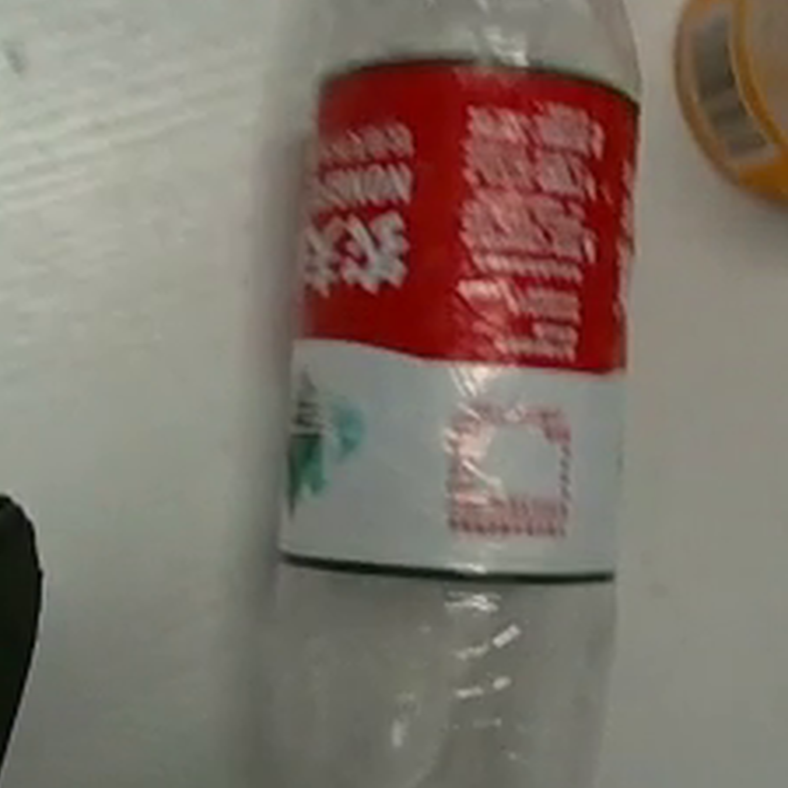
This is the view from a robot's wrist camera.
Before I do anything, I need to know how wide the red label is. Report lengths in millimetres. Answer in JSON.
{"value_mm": 59}

